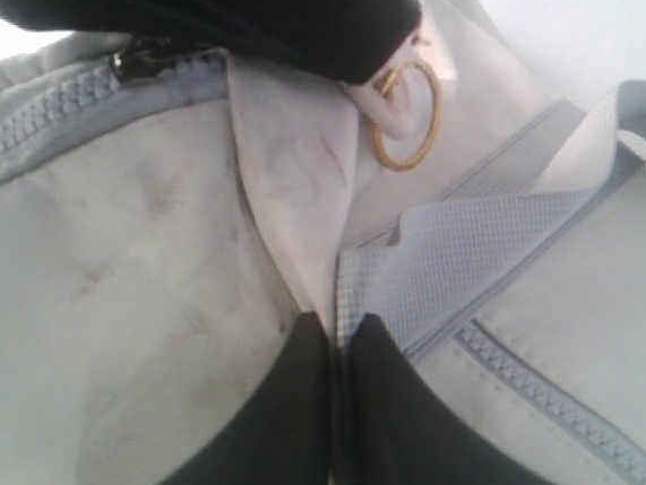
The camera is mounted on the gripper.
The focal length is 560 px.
what is distance of the surface at <445, 436> to the camera
(in inches)
3.0 inches.
Please report the distance between the lens and the surface at <310, 334>. (in inches)
4.2 inches.
From this vantage point, how far off is the surface at <274, 478> in inches?
2.6 inches.
Where along the depth axis is the surface at <638, 9>, counting from the camera in inches?
10.1 inches.
Checking: how far is the surface at <277, 462> from my camera right now in inches?
2.7 inches.
Measure how much further back the surface at <617, 43> is relative to the surface at <458, 475>. (in inches)
7.5 inches.
